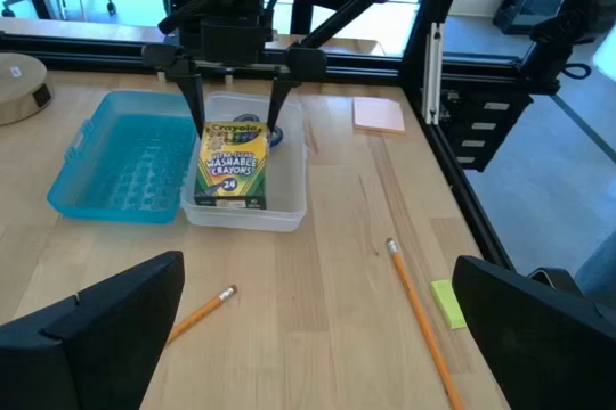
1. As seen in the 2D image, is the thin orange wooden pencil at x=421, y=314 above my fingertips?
no
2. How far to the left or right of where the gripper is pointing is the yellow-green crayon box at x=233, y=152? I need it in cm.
left 6.7
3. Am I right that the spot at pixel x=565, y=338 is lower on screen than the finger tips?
yes
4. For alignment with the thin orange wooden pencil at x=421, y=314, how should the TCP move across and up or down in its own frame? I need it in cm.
right 11.9, then down 16.2
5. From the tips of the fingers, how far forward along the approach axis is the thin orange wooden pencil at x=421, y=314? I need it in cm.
20.2
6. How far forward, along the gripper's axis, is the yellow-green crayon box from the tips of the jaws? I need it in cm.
28.8
